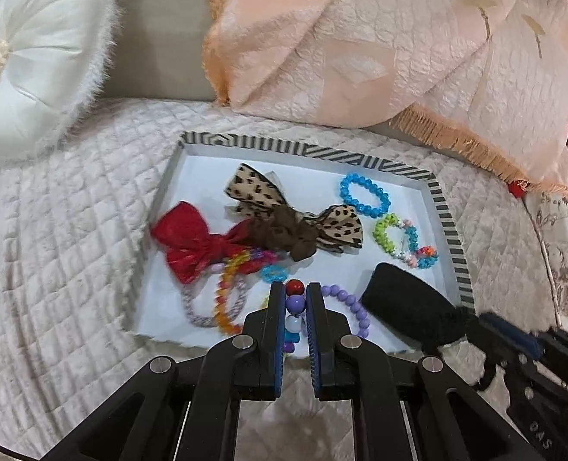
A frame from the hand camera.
[request] Is the spot at 194,274 farther from the camera than the spot at 192,192, or is it the other way around?
[reply] The spot at 192,192 is further away.
[request] Can you tell me which is farther away, the spot at 390,85 or the spot at 272,389?
[reply] The spot at 390,85, by depth.
[request] Is the spot at 171,195 nearer the camera than the spot at 333,136 is? Write 1 for yes and 0 for no.
[reply] 1
[request] Say the depth of the spot at 509,216. Report lengths in m.
[reply] Maybe 0.369 meters.
[request] Roughly how far is the spot at 509,216 from the spot at 390,85 in the actual scene, in m?
[reply] That's roughly 0.335 meters.
[request] Distance between the spot at 171,195 and the spot at 333,136 please
Report lengths in m.
[reply] Looks like 0.245 meters.
